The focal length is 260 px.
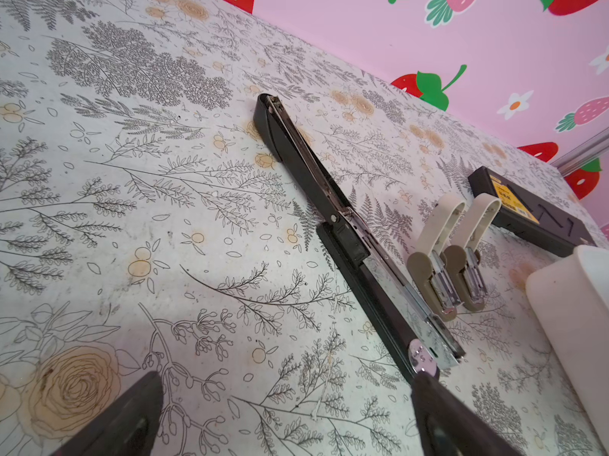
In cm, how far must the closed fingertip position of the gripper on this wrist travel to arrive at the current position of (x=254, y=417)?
7.9

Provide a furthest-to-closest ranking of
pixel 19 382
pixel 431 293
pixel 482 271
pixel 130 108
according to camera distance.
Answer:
1. pixel 482 271
2. pixel 431 293
3. pixel 130 108
4. pixel 19 382

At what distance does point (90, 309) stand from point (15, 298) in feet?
0.11

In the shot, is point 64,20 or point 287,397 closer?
point 287,397

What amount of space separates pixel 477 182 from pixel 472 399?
30.9cm

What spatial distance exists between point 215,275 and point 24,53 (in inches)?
9.13

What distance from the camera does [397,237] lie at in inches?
11.30

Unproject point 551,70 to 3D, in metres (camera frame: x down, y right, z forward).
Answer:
(-0.288, 0.482, 0.549)

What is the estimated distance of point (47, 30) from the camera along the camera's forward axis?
219mm

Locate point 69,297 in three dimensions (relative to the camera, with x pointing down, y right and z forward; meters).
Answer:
(0.037, -0.134, 0.135)

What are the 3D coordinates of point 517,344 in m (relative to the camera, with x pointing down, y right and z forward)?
(0.118, 0.229, 0.285)

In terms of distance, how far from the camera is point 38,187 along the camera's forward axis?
0.16m

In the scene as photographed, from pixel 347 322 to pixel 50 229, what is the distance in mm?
211

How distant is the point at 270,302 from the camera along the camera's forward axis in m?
0.19

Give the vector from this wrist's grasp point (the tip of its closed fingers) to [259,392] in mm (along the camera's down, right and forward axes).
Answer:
(42, -22, 63)

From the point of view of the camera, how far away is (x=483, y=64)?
20.87 inches

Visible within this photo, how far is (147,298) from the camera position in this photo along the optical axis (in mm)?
152

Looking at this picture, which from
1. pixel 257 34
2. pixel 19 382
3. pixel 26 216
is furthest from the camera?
pixel 257 34

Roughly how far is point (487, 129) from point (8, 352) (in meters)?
0.83

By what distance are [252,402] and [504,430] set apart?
22.4 cm

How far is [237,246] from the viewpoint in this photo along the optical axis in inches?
7.75

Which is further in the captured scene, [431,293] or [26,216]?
[431,293]

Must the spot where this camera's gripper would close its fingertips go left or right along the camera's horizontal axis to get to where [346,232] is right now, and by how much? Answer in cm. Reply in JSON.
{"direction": "right", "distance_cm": 4.2}

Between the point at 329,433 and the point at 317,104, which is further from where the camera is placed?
the point at 317,104

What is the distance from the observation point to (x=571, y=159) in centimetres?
71.5

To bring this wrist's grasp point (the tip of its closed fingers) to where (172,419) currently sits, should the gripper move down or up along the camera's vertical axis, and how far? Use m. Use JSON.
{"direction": "down", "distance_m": 0.042}

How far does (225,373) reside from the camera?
151mm
